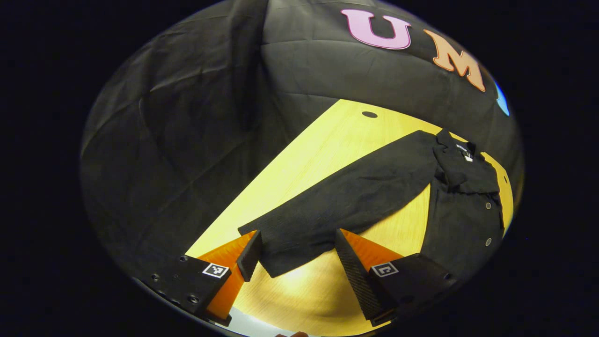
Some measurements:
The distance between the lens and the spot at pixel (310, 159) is 25.5 centimeters.
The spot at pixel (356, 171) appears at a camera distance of 22.2 centimeters.
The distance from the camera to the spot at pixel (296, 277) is 11.4 centimeters.
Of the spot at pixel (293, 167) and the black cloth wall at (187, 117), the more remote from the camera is the black cloth wall at (187, 117).
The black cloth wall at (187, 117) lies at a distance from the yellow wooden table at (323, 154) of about 42.8 centimeters.
